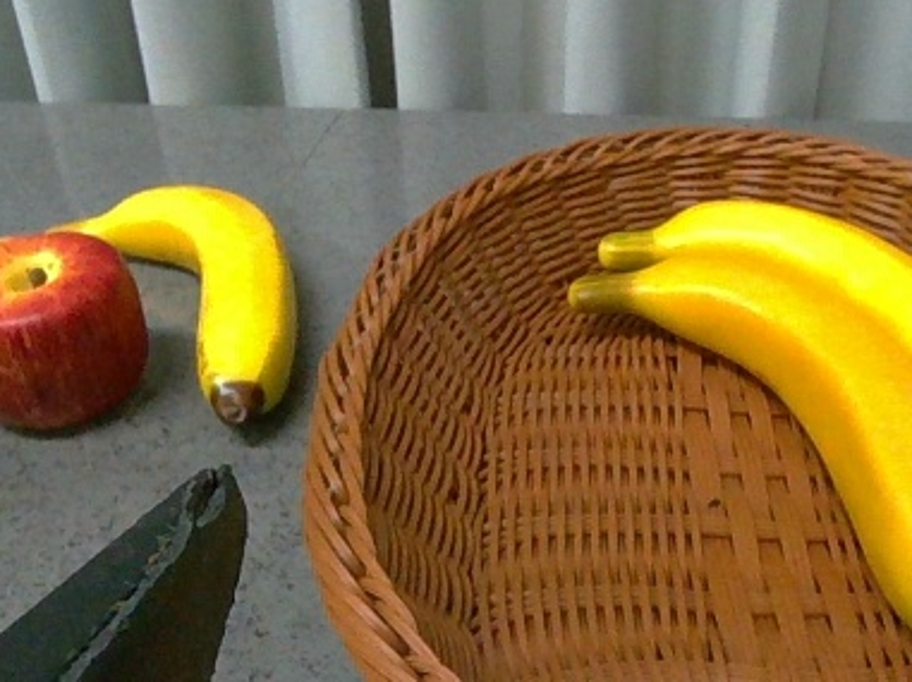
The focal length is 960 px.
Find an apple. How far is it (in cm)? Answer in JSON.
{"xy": [34, 314], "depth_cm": 33.0}
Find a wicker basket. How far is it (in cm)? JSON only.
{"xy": [599, 589], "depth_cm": 27.5}
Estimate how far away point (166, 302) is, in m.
0.434
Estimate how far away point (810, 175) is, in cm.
41.4
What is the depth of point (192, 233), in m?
0.422
